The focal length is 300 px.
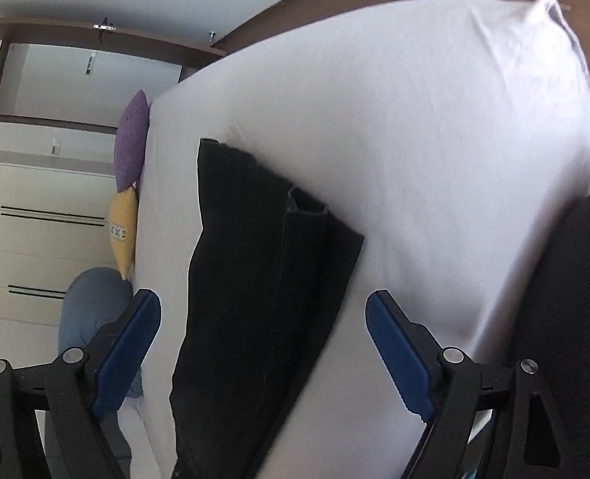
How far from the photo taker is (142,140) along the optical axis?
1018 millimetres

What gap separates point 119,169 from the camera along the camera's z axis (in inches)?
41.51

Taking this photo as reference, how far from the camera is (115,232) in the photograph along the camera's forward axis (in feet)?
3.86

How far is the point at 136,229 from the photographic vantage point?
1.12 m

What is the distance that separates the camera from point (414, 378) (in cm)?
7.8
